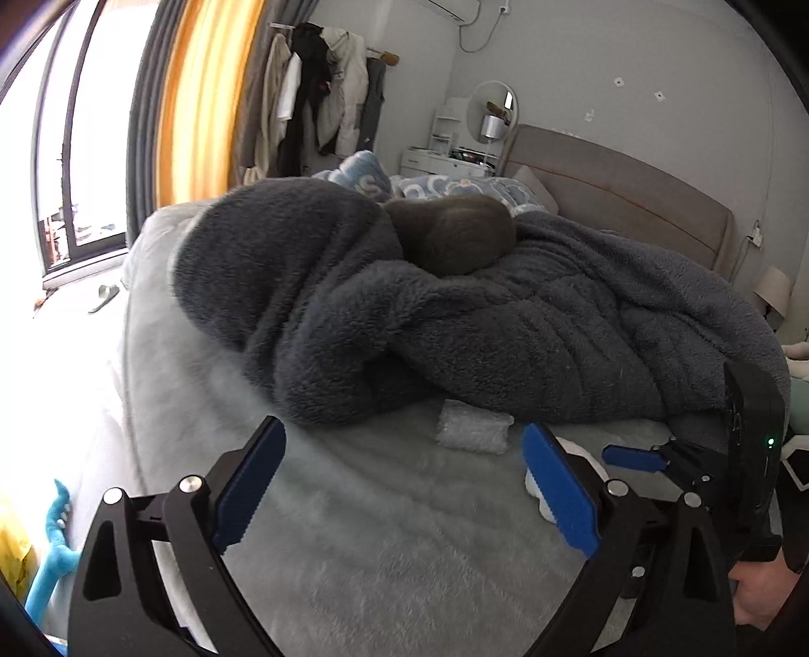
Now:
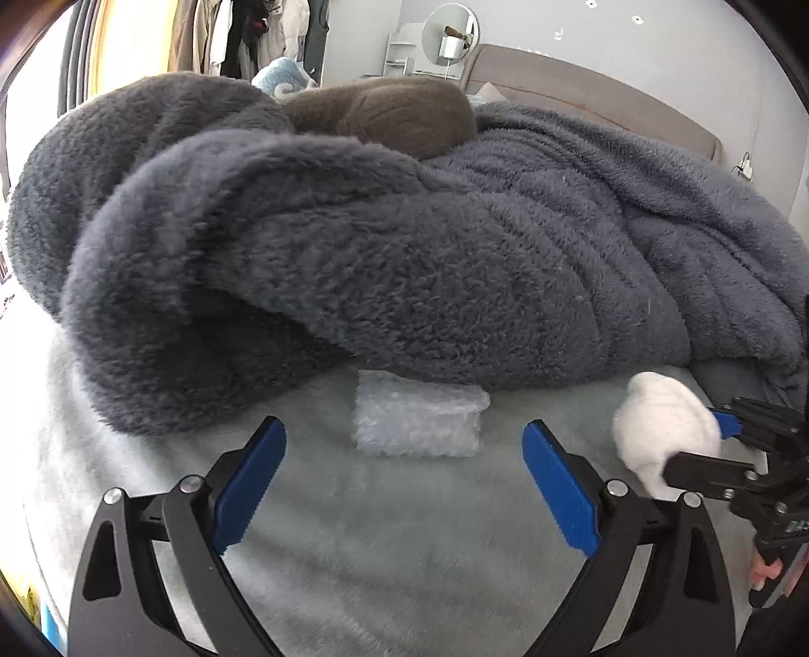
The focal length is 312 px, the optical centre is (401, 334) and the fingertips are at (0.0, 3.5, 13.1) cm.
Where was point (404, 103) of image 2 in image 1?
[470, 227]
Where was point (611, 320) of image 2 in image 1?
[590, 382]
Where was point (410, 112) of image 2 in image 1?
[473, 234]
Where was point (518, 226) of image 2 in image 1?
[535, 325]
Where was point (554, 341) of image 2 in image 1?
[551, 391]
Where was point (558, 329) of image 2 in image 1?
[554, 385]
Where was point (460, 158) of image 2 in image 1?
[504, 270]
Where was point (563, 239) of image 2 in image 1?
[563, 332]
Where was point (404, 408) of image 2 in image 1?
[469, 420]
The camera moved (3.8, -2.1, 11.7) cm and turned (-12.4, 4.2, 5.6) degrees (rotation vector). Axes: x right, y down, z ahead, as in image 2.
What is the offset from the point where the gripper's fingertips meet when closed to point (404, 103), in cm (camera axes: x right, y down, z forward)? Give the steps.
In image 1: (470, 227)
Lens distortion: too large to triangulate
Depth: about 20.2 cm
Right of the camera: about 0.3 cm
Down from the camera: about -18.8 cm
Offset = (right, down, depth) - fingertips = (0.3, -18.8, 20.2) - (0.0, 3.5, 13.1) = (0.3, -22.3, 7.1) cm
Between the fingers? no
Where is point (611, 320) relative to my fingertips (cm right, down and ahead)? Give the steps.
In image 1: (590, 382)
Lens distortion: too large to triangulate
Depth: about 15.9 cm
Right of the camera: about 12.8 cm
Down from the camera: about -0.9 cm
Offset = (right, down, depth) - fingertips = (12.8, -0.9, 15.9) - (0.0, 3.5, 13.1) = (12.8, -4.4, 2.8) cm
Between the fingers? no
